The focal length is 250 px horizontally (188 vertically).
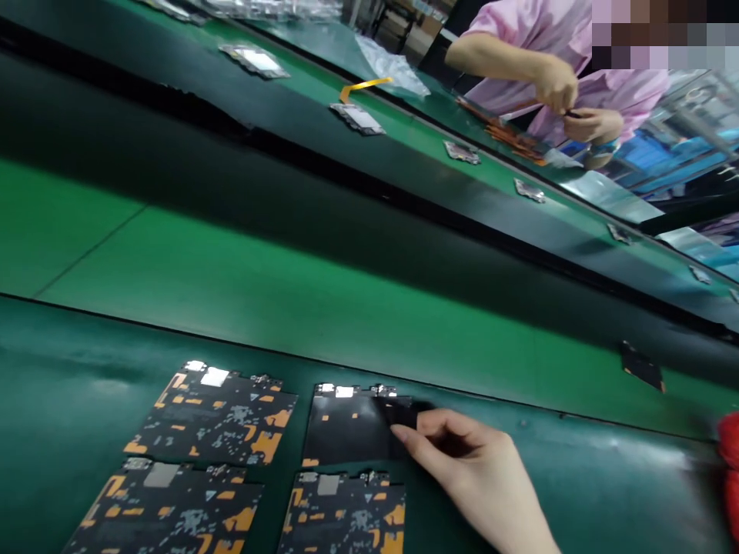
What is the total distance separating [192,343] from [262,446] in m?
0.113

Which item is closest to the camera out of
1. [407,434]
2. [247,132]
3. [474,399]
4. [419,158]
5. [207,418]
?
[207,418]

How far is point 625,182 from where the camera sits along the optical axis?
2.601 m

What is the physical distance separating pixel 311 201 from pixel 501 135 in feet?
2.087

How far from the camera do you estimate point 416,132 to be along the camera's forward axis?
0.495m

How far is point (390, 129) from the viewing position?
0.465m

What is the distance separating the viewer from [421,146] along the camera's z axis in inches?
19.12

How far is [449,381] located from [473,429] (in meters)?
0.077

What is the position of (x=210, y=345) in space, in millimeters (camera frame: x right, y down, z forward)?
(-126, 72, 189)

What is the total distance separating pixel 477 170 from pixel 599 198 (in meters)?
0.488

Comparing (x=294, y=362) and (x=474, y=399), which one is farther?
(x=474, y=399)

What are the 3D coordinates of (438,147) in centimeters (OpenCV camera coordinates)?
(13.9, -35.0, 50.9)

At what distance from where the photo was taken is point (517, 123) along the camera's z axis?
30.94 inches

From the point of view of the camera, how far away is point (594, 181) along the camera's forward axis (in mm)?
819

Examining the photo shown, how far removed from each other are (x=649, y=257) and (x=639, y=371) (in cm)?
50.5

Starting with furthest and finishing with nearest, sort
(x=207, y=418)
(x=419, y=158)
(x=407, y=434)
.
(x=419, y=158)
(x=407, y=434)
(x=207, y=418)

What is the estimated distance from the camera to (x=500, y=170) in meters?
0.568

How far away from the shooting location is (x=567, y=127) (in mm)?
627

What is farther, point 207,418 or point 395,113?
point 395,113

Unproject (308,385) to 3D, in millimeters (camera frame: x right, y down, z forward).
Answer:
(-53, 122, 205)

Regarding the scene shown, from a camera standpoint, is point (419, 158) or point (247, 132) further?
point (419, 158)

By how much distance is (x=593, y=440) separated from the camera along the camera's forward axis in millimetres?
302

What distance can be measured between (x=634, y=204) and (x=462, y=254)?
897mm
